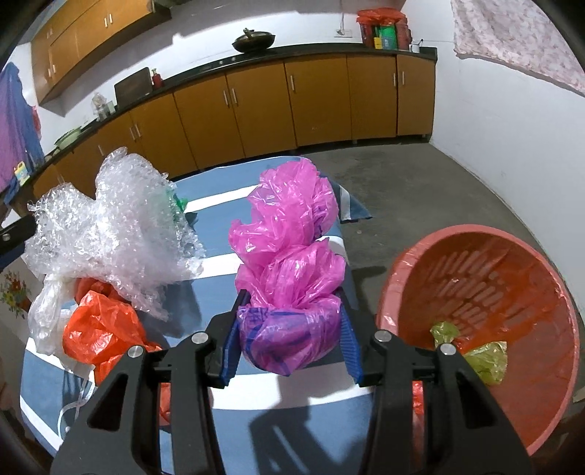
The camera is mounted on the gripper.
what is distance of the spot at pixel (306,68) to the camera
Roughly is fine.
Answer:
1.13 m
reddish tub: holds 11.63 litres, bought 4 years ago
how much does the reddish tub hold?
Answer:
11.63 litres
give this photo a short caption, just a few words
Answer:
crumpled plastic bags in a kitchen
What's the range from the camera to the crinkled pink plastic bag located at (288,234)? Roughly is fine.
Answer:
0.11 m
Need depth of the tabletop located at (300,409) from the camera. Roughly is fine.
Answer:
0.12 m
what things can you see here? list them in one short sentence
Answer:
there are crumpled plastic bags, a striped cloth, a reddish tub, brown cabinets, a dark countertop with a pan on it, and a black gripper.
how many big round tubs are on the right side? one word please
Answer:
one
